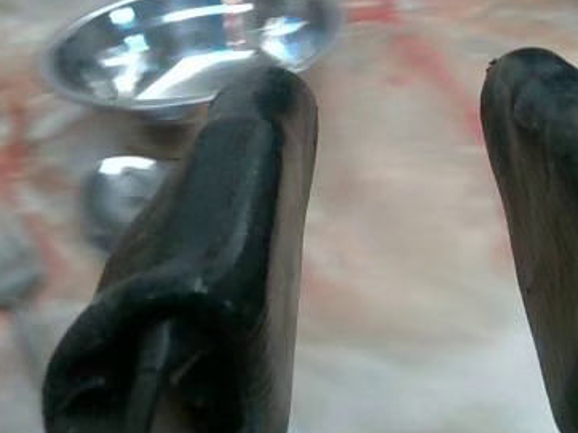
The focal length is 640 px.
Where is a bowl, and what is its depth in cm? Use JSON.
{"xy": [193, 40], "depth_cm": 36.8}
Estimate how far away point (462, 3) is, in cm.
49.5
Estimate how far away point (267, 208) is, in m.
0.064
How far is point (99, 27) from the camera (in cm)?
35.6
